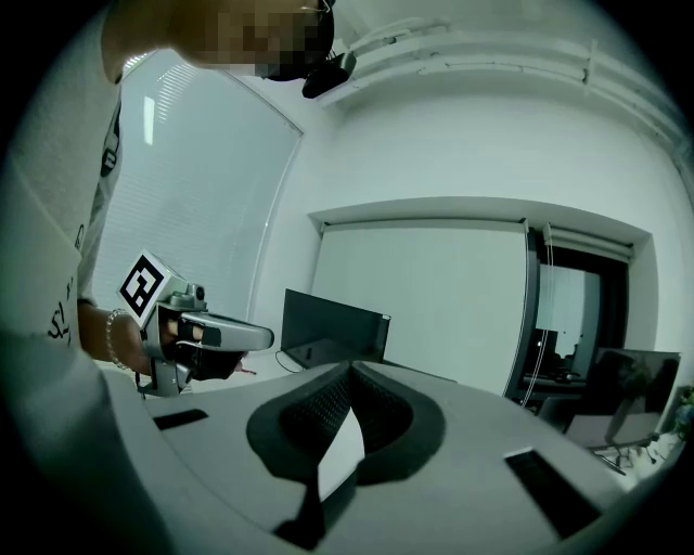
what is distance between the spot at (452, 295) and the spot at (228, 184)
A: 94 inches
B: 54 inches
B
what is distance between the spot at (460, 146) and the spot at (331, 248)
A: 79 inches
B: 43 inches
B
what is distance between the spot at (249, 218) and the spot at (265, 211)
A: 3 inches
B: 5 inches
B
